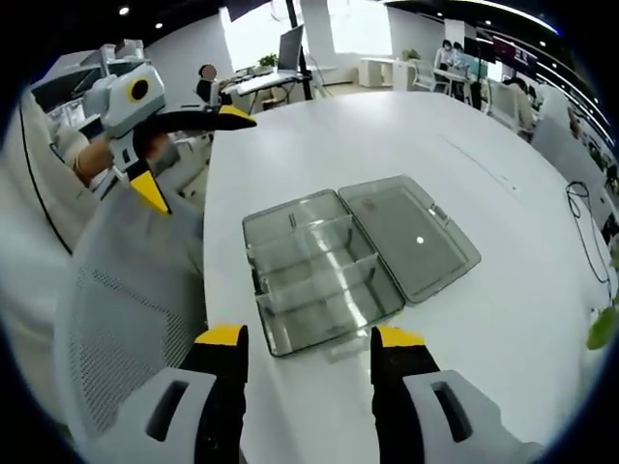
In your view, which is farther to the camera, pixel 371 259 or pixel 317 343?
pixel 371 259

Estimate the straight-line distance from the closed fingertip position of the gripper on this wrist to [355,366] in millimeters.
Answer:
76

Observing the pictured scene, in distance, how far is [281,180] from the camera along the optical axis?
0.344m

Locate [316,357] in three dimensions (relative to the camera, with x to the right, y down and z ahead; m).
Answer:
(0.006, 0.113, 0.168)

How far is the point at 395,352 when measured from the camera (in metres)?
0.073

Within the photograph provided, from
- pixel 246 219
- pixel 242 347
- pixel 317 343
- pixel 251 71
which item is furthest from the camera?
pixel 251 71

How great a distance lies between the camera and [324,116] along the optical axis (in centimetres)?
52.9

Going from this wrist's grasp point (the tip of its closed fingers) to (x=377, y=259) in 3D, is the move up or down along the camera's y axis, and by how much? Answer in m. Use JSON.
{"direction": "up", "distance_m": 0.040}

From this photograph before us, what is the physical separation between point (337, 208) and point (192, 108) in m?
0.215

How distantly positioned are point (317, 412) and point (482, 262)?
0.256 metres

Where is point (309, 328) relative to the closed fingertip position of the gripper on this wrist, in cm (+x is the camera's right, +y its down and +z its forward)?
(-0.4, 2.8, 6.1)

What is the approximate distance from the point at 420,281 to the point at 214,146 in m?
0.608

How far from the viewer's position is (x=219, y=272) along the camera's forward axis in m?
0.243

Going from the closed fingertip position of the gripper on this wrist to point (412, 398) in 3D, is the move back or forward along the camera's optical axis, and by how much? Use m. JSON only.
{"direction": "back", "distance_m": 0.082}

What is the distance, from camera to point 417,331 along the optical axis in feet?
0.548

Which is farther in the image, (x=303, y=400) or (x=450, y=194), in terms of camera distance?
(x=450, y=194)

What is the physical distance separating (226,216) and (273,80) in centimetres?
68.6

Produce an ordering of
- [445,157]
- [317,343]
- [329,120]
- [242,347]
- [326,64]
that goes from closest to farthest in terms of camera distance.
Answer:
[242,347], [317,343], [445,157], [329,120], [326,64]

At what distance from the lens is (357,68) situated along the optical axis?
343.6cm

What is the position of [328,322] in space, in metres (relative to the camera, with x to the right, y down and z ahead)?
(0.018, 0.084, 0.188)

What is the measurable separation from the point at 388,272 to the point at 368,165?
236mm

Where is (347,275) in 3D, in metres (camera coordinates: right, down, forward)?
(0.034, 0.036, 0.182)

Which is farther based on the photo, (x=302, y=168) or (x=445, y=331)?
(x=302, y=168)

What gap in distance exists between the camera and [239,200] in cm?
32.8

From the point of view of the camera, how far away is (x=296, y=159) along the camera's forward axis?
38.3cm

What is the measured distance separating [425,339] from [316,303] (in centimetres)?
11.9

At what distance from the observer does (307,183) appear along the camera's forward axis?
0.328 m
